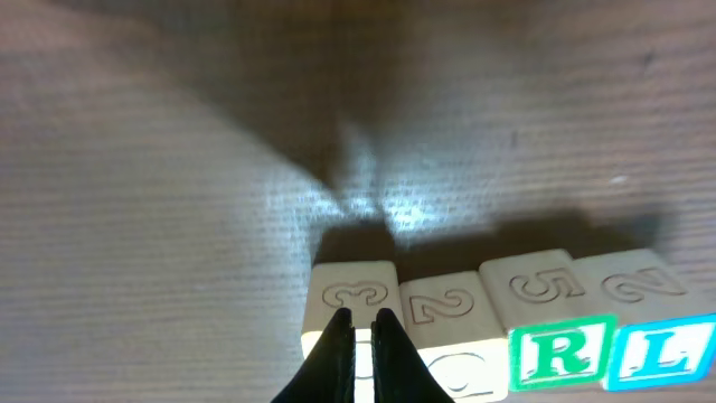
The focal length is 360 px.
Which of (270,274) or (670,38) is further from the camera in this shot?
(270,274)

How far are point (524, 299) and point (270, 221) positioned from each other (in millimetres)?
83

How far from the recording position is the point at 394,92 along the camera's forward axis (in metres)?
0.099

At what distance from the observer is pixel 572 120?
10.4 centimetres

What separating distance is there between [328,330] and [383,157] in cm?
5.2

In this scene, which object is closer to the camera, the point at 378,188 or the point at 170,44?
the point at 170,44

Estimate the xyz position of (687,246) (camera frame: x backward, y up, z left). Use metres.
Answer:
(-0.126, -0.016, -0.114)

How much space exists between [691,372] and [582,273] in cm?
4.3

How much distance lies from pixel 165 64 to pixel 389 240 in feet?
0.274

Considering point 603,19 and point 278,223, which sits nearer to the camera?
point 603,19

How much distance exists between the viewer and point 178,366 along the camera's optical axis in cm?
15.3

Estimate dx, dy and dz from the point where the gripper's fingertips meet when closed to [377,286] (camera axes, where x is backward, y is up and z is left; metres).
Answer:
(-0.021, 0.007, -0.006)

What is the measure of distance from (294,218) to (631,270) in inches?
4.38

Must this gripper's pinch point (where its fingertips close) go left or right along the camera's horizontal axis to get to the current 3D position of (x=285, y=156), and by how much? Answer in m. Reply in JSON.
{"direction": "left", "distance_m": 0.021}

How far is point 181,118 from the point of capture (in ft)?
0.335

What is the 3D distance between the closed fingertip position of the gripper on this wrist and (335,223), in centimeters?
3.7

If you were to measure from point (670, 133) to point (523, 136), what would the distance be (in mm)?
44

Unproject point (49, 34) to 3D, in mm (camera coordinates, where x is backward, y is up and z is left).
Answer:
(-91, 43, 79)

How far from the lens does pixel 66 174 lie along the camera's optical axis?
0.361 feet

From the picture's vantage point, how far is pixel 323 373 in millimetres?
65

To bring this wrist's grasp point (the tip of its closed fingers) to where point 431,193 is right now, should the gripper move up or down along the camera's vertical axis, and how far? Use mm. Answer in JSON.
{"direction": "up", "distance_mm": 36}

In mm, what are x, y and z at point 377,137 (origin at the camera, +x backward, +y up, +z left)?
(-106, 19, -5)

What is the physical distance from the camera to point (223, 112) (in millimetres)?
102

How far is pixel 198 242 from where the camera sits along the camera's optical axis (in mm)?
123

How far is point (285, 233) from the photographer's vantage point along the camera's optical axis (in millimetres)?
121
